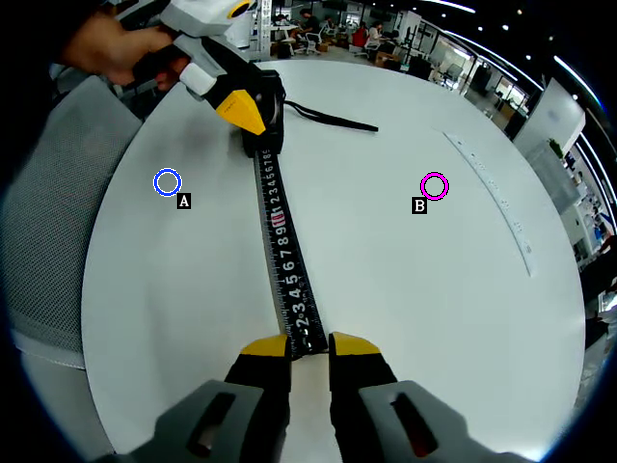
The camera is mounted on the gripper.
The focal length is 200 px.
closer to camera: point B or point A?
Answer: point A
